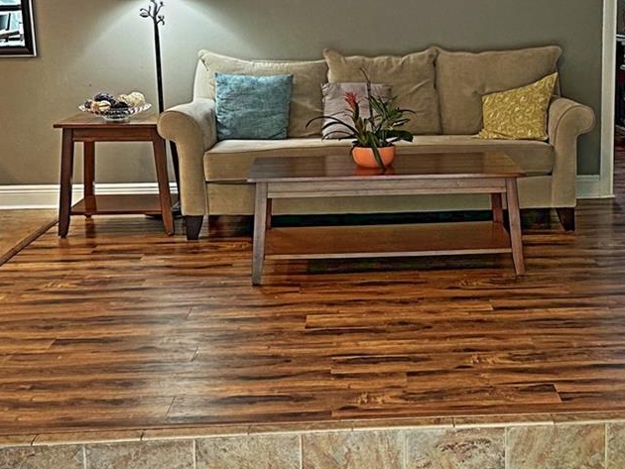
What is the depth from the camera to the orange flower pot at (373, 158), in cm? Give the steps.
Opposite edges: (351, 156), (396, 155)
Real size across the view ≈ 21.2 cm
Size in the image = sqrt((396 - 351)^2 + (156 - 155)^2) = 45 px
Focal length ≈ 1140 px
Distance from the camera = focal length * real size / size in the image = 1140 * 21.2 / 45 = 537.1 cm
